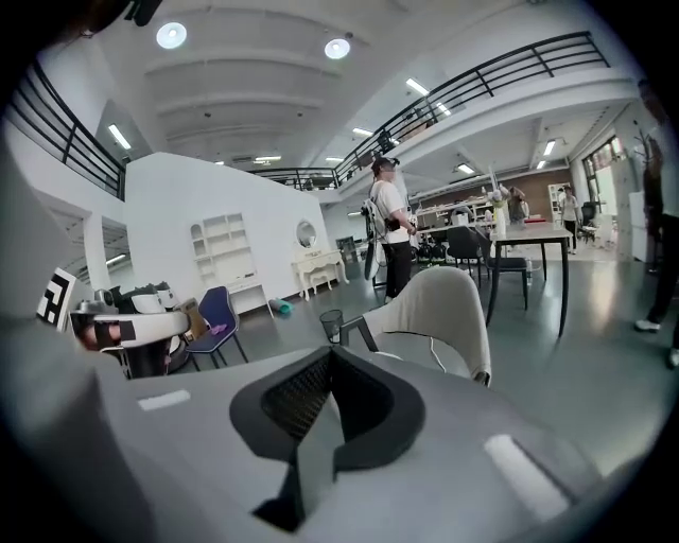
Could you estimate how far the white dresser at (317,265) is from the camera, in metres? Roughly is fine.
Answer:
3.07 m.
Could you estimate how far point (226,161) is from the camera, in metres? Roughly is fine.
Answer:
5.62 m.
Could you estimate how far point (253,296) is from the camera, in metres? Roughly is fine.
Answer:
2.77 m.
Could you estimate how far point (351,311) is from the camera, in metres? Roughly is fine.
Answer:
2.12 m.
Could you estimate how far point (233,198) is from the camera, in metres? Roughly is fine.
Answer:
2.51 m.
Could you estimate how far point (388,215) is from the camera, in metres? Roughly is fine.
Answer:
1.48 m.
